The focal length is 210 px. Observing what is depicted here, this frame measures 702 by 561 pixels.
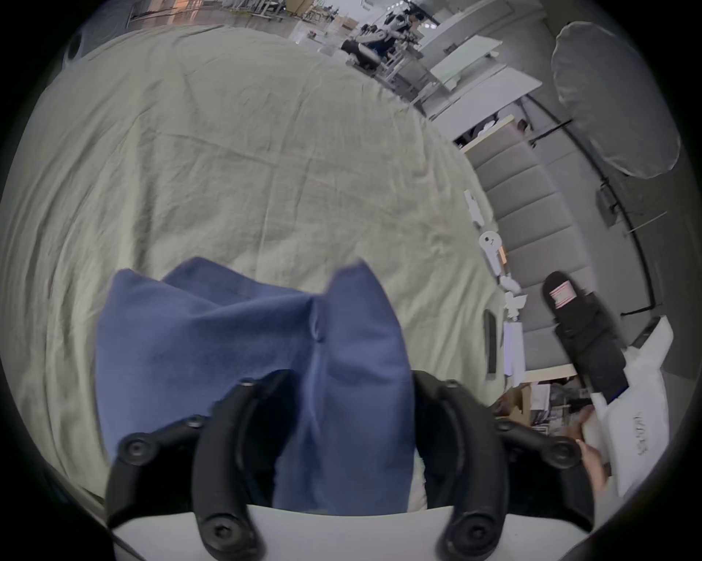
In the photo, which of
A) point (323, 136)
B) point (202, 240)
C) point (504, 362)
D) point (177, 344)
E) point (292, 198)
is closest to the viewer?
point (177, 344)

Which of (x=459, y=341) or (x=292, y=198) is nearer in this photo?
(x=292, y=198)

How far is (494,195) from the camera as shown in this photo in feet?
2.461

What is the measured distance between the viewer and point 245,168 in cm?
18.3

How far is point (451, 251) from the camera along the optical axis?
1.301 ft

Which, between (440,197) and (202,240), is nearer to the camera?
(202,240)

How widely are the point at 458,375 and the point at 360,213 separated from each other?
12.00 inches

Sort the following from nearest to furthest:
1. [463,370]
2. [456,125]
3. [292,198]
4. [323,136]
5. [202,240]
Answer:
[202,240], [292,198], [323,136], [463,370], [456,125]

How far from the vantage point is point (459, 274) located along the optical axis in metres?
0.391

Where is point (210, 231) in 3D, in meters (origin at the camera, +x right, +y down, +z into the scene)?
(-0.122, -0.043, 0.151)

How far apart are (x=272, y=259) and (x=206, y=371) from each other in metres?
0.112

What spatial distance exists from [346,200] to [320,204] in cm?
4.1

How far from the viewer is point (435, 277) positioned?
332mm

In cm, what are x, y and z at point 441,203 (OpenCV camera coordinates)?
(21.3, -18.4, 44.3)

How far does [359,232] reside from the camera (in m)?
0.255

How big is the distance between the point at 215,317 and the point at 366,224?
207 millimetres

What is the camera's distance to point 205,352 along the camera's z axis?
0.417 ft

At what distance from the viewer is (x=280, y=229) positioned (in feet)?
0.632

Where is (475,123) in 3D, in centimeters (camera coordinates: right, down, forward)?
(149.1, -190.3, 173.7)

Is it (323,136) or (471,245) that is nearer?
(323,136)

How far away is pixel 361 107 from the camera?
1.275 ft

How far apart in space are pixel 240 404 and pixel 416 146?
0.643m

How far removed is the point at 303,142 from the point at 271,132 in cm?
4.8
